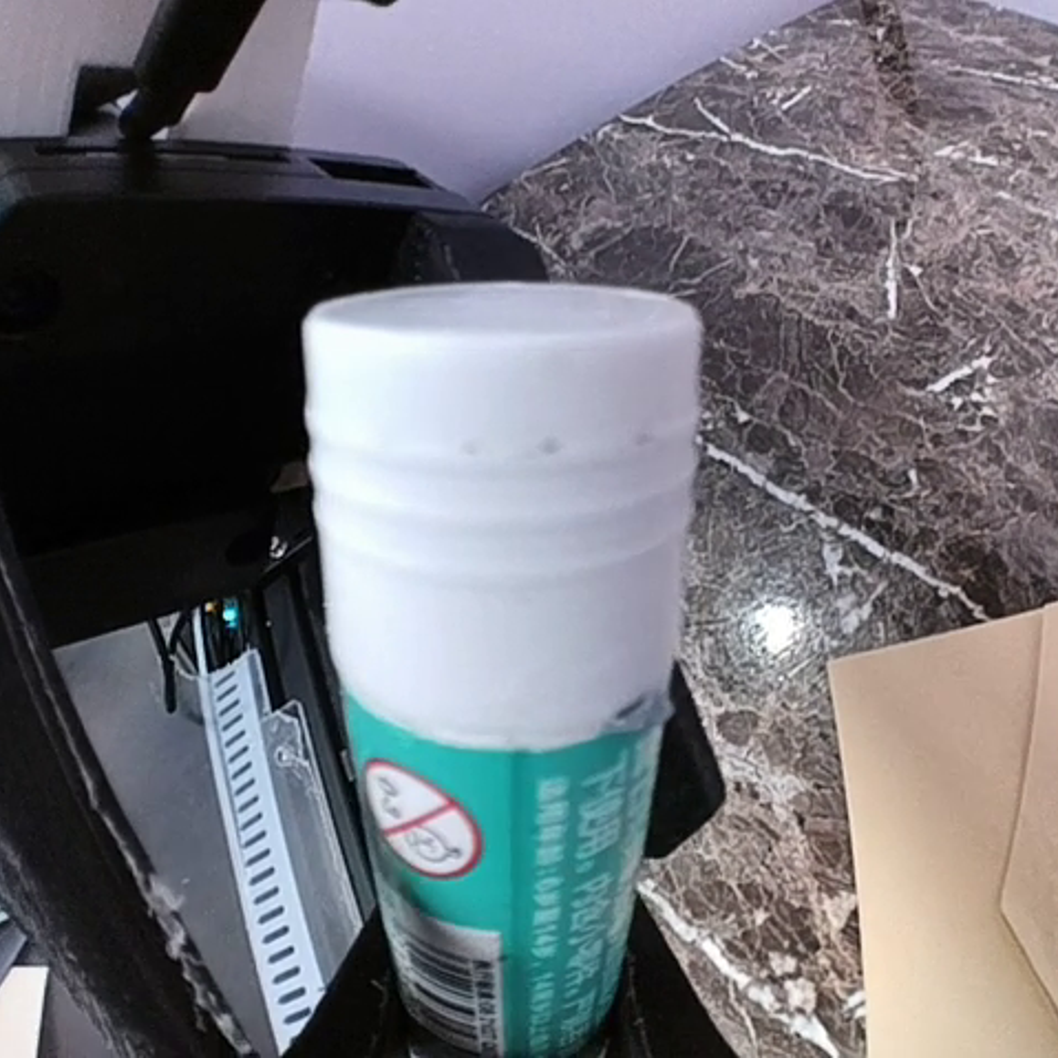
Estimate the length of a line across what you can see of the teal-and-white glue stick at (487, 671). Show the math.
Physical size ≈ 2.2 cm
Edges: (339, 671), (668, 671)
Size in pixels = 668 − 339 = 329 px
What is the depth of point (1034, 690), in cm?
23.2
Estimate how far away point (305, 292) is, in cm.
9.1
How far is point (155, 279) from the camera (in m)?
0.075
